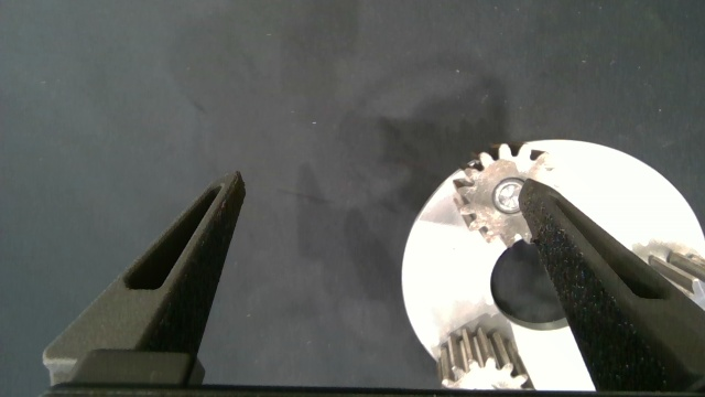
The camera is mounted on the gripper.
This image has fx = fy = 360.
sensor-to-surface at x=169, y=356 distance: 6.1 cm
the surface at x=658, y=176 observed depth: 15.4 cm
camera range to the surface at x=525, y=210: 12.2 cm
